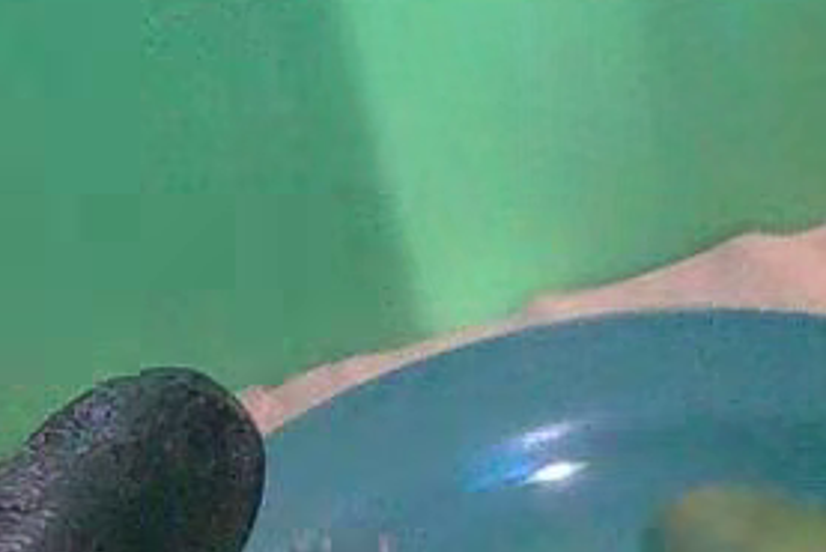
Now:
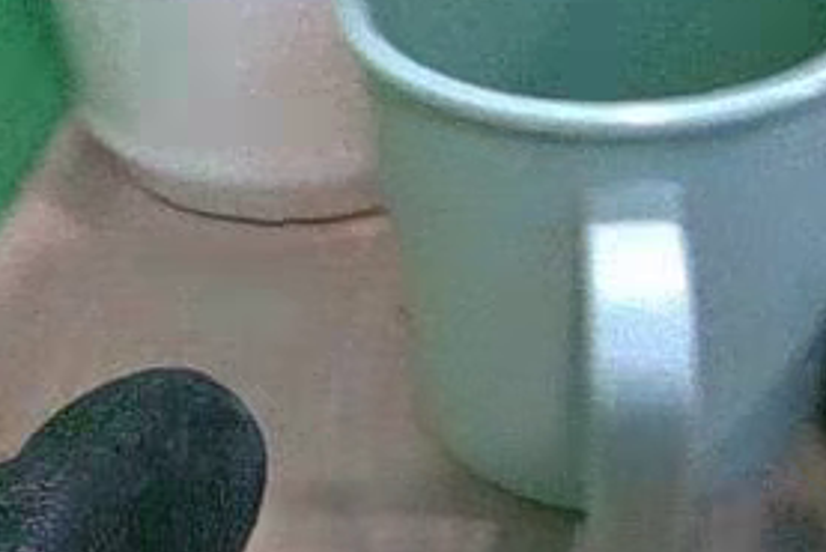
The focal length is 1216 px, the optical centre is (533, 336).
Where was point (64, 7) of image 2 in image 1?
out of view
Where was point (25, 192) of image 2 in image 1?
out of view
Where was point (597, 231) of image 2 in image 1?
out of view
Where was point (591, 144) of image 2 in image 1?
out of view
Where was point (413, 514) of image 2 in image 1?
out of view
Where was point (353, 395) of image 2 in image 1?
out of view
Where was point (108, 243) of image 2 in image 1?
out of view
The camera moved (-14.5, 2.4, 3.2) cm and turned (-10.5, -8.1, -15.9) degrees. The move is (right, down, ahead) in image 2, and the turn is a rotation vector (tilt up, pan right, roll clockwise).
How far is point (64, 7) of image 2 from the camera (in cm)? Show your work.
Same point in image 1: out of view, so can't triangulate
Estimated depth ≈ 24.5 cm
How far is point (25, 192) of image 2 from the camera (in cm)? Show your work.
Same point in image 1: out of view, so can't triangulate
Estimated depth ≈ 26.0 cm
